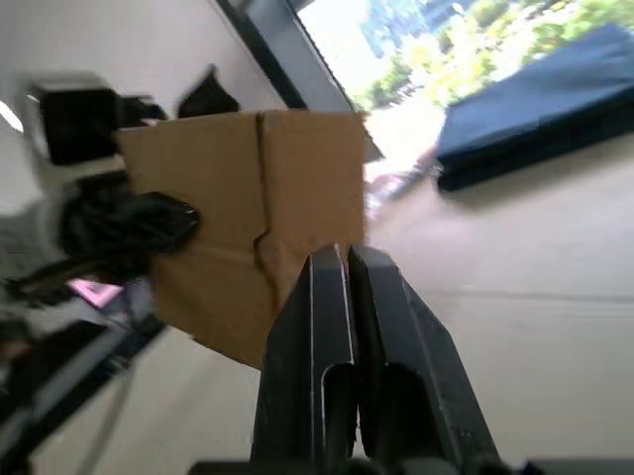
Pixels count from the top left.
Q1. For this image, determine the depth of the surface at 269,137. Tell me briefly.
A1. It's roughly 5 in from the lens.

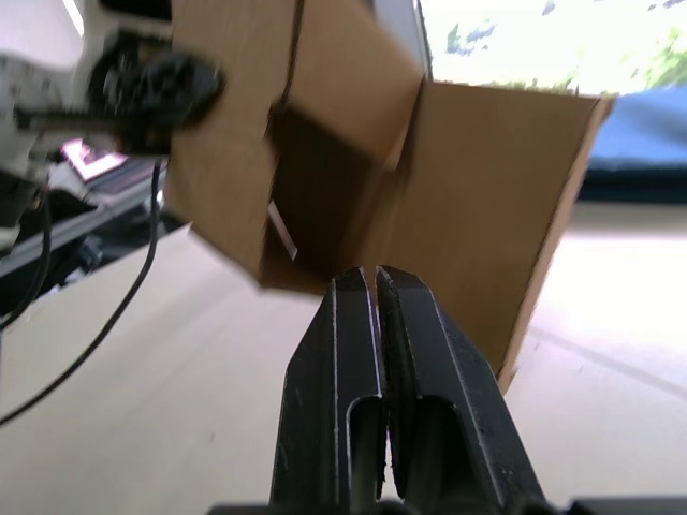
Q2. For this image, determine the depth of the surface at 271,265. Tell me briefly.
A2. It's roughly 7 in from the lens.

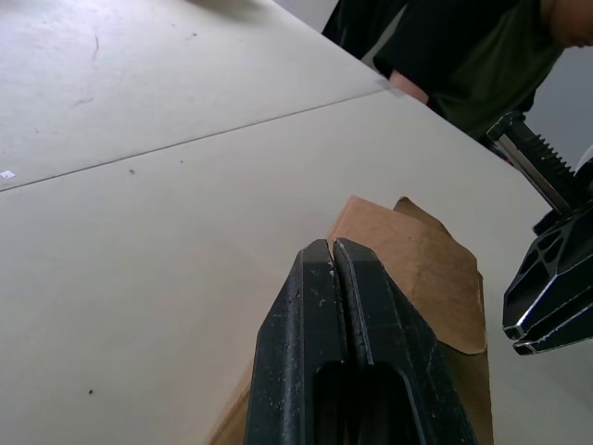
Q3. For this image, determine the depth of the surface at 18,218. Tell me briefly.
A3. It's roughly 6 in from the lens.

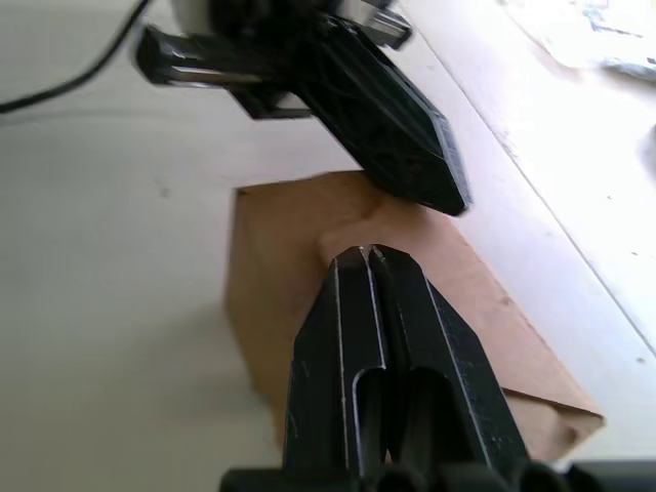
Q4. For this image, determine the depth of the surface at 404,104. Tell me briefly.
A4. It's roughly 5 in from the lens.

